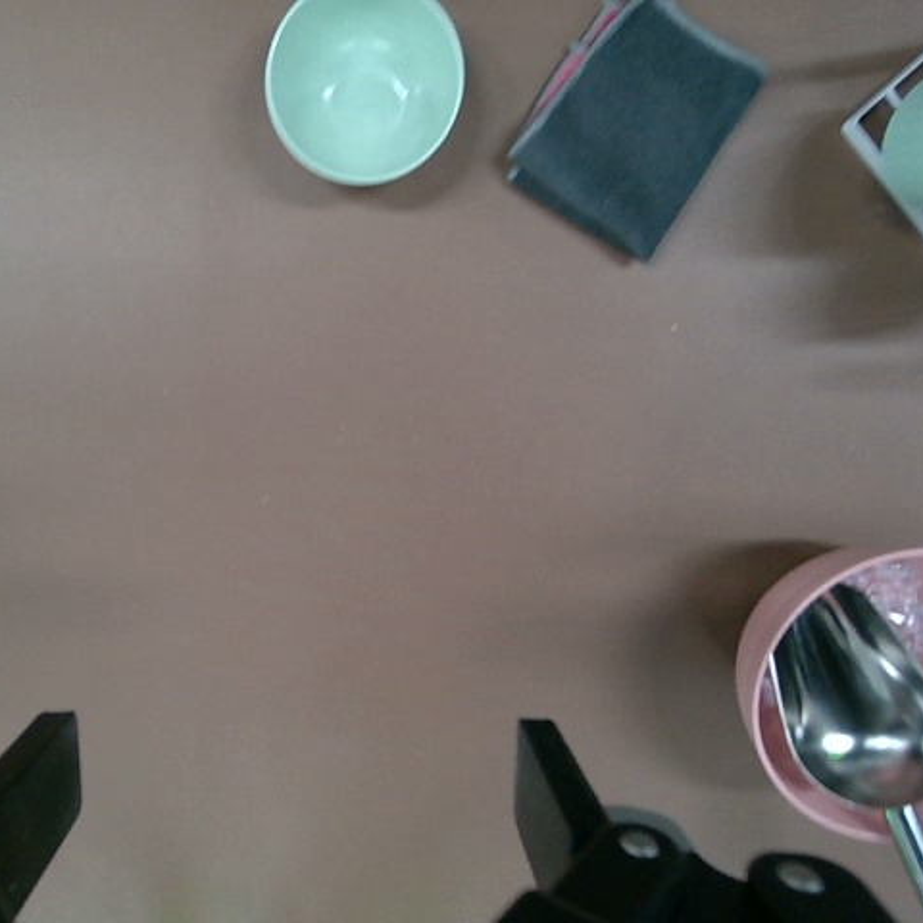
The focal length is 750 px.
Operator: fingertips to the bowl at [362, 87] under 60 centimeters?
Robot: yes
